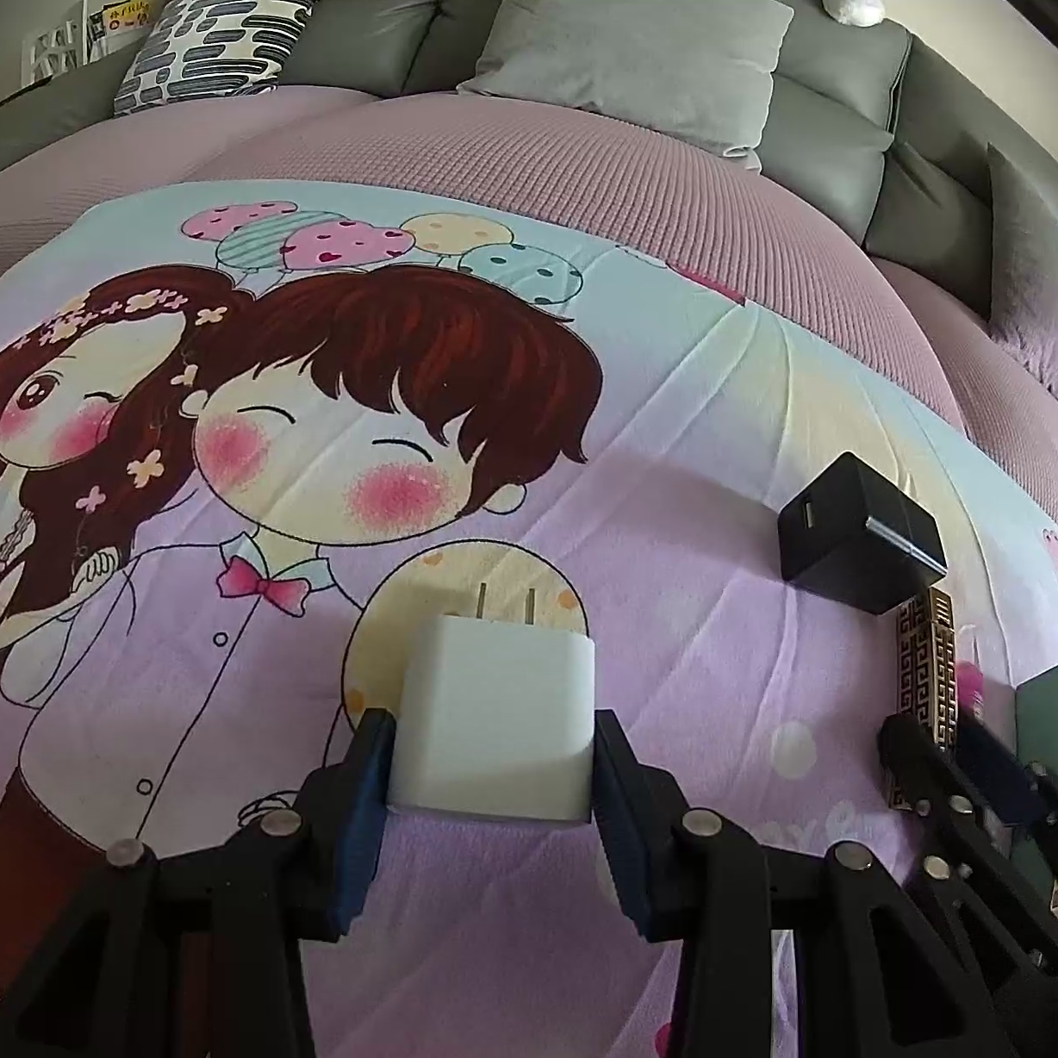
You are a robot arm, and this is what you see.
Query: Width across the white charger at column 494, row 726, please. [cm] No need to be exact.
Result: Approx. 4 centimeters
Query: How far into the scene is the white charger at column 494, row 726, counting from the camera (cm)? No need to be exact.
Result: Approx. 10 centimeters
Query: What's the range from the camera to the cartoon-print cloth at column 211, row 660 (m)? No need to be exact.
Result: Approx. 0.12 meters
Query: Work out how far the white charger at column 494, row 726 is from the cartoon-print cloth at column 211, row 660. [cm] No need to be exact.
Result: Approx. 7 centimeters
